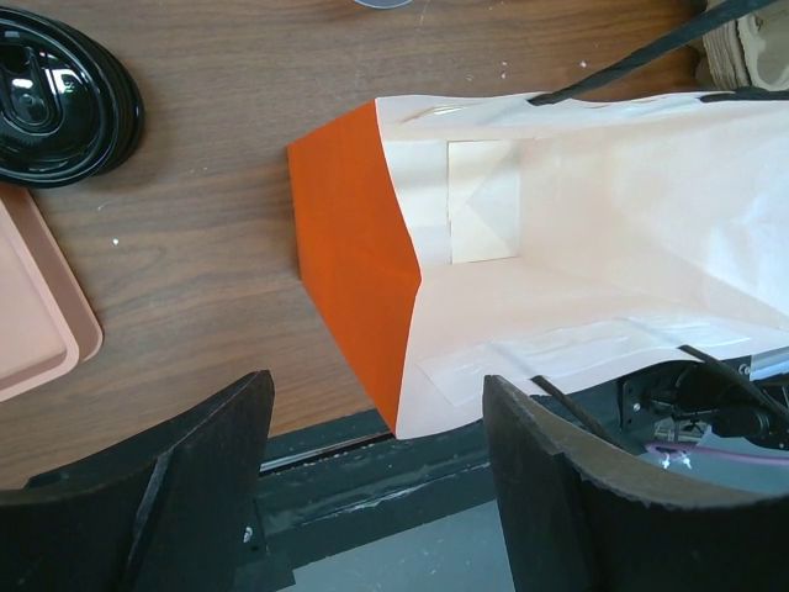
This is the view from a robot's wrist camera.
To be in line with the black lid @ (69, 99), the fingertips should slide 17.7 centimetres left.
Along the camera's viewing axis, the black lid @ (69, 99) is 26.6 centimetres out.
